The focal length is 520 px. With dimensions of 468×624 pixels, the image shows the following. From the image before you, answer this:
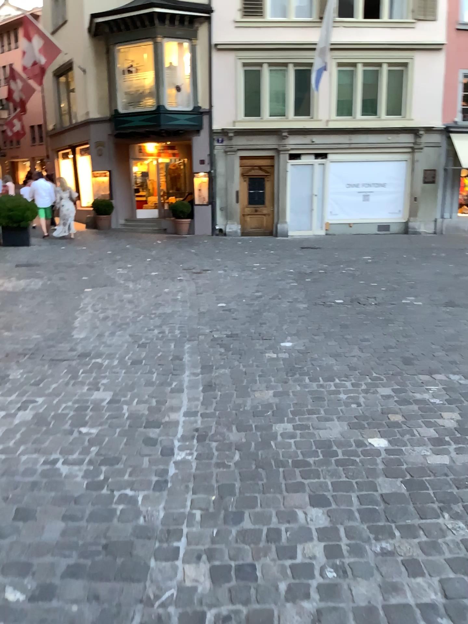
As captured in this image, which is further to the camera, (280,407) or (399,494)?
(280,407)

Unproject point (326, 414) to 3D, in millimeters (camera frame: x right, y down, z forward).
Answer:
(544, 635, 3020)

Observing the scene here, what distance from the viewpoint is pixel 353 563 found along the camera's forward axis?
1.81m

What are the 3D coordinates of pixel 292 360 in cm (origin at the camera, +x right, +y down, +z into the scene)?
(45, 43, 397)

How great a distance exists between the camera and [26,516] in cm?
212

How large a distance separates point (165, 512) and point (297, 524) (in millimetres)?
540

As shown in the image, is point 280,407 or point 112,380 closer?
point 280,407

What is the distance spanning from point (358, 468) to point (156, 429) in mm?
1116

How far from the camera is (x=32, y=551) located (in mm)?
1917

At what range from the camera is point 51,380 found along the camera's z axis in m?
3.57

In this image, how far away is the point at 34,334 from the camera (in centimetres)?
463

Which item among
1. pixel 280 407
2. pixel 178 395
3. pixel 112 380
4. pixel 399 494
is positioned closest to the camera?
pixel 399 494

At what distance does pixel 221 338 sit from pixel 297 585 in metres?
2.92

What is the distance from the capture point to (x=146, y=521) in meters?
2.09

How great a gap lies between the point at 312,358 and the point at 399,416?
115 centimetres

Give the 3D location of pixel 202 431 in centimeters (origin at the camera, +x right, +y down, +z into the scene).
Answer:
(-17, 70, 286)

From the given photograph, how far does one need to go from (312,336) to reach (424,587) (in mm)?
2925

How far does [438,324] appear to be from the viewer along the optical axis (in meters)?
4.79

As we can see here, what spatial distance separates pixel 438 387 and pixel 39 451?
2.44m

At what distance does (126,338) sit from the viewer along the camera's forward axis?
14.9ft

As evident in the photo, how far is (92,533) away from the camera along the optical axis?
6.61 ft

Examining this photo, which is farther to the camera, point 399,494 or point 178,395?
point 178,395

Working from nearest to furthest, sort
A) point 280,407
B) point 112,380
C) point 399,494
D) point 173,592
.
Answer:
point 173,592
point 399,494
point 280,407
point 112,380
